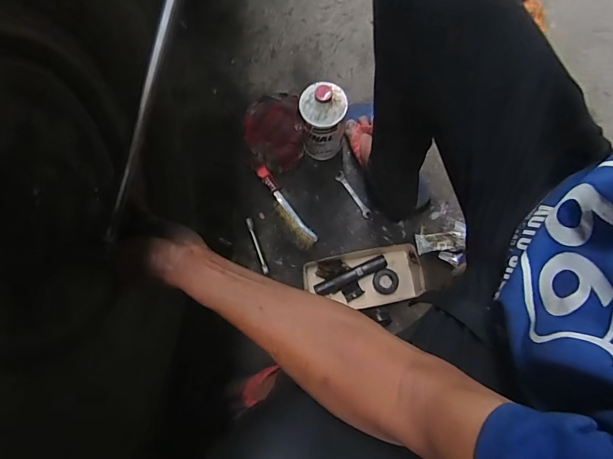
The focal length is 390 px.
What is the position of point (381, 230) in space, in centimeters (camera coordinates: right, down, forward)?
(15.9, 0.3, 82.5)

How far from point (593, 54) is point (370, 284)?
73.9cm

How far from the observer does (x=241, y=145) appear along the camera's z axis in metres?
0.866

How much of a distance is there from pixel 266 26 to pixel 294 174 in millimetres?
381

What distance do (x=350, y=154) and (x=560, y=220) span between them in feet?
1.833

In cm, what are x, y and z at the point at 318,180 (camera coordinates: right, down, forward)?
(2.5, -10.8, 84.3)

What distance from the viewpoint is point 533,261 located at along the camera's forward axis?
0.350 meters

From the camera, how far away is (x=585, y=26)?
0.892 meters

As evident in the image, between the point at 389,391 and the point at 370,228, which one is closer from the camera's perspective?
the point at 389,391

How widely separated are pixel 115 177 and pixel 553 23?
1.004 meters

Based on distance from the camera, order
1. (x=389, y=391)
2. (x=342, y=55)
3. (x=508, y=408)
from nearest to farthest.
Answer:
(x=508, y=408)
(x=389, y=391)
(x=342, y=55)

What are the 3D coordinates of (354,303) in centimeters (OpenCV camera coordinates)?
(9.7, 15.0, 78.6)

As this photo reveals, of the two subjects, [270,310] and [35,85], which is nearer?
[270,310]

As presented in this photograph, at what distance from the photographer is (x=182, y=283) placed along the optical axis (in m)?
0.378

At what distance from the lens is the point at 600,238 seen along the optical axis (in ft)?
0.956

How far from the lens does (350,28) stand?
2.984 feet

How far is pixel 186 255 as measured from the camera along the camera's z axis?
1.261 feet

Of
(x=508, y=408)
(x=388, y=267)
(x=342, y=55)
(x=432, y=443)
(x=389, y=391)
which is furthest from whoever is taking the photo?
(x=342, y=55)

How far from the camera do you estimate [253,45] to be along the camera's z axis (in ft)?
3.021

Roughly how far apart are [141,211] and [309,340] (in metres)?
0.232

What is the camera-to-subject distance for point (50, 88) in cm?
44.1

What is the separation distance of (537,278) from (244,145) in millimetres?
667

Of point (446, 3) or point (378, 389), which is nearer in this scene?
point (378, 389)
